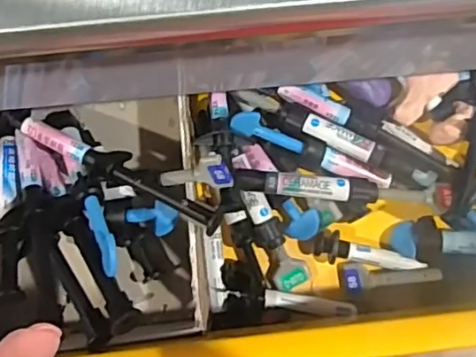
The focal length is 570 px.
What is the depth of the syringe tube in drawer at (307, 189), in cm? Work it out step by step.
Edges: (235, 178), (379, 194)
Physical size ≈ 8.0 cm
Size in the image = sqrt((379 - 235)^2 + (194 - 178)^2) = 145 px
Distance from the camera = focal length * physical size / size in the image = 570 * 8.0 / 145 = 31.4 cm
